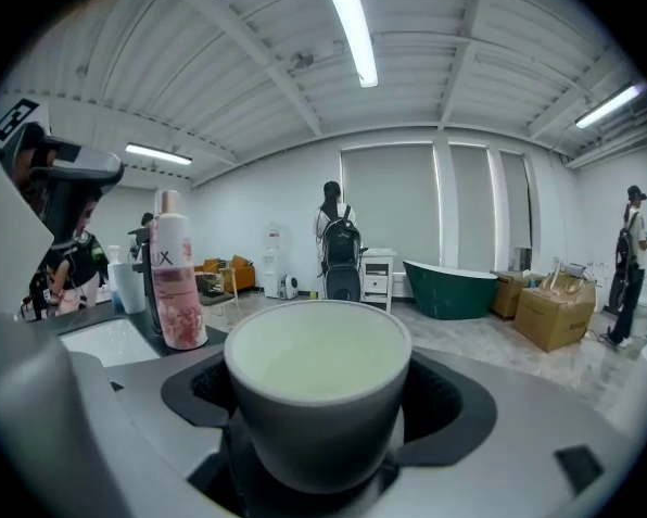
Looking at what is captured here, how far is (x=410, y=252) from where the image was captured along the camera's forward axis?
3765 mm

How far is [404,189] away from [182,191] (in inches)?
307.22

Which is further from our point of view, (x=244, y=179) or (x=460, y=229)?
(x=244, y=179)

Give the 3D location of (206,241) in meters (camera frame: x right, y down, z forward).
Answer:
(-4.608, -0.706, 5.625)

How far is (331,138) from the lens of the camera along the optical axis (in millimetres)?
3853

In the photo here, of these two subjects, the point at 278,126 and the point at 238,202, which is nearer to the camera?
the point at 278,126

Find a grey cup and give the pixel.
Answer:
(316, 388)

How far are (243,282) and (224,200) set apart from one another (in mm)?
3056

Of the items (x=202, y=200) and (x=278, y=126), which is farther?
(x=202, y=200)

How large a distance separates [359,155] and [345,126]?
0.81 metres

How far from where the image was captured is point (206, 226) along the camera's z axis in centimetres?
551.8

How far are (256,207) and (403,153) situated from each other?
14.286ft

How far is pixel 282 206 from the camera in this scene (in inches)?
176.84

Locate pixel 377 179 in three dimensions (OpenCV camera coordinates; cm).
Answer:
(134.2, -196.9, 376.7)

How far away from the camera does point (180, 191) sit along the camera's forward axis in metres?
4.99

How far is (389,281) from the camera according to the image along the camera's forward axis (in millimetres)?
3024

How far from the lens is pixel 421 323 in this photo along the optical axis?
104.65 inches

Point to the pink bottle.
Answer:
(176, 279)

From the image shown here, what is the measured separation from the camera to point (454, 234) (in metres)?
3.19
